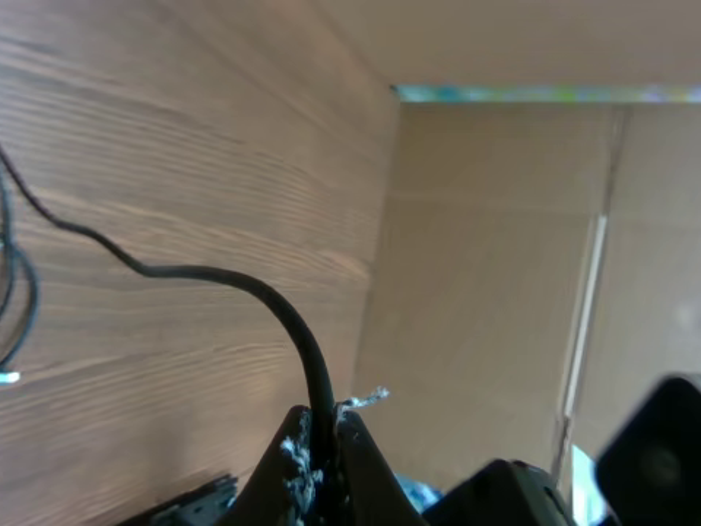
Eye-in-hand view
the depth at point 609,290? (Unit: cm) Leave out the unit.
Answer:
89.1
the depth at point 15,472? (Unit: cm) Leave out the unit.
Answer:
42.7
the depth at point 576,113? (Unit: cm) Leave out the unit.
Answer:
92.9
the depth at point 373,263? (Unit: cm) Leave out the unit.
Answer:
107.9
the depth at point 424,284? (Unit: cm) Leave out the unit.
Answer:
103.6
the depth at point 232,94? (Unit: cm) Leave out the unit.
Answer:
60.6
